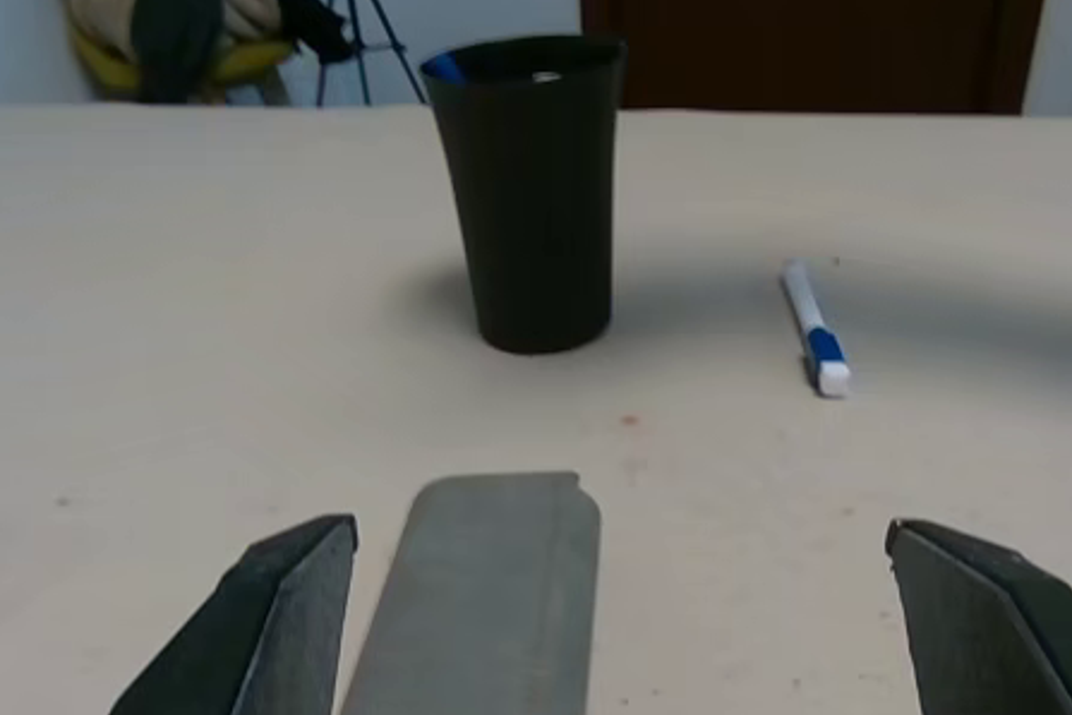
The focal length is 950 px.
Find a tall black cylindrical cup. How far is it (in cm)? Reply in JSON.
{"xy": [524, 106], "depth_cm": 33.0}
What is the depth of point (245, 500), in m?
0.332
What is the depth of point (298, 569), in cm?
10.1
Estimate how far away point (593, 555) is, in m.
0.273
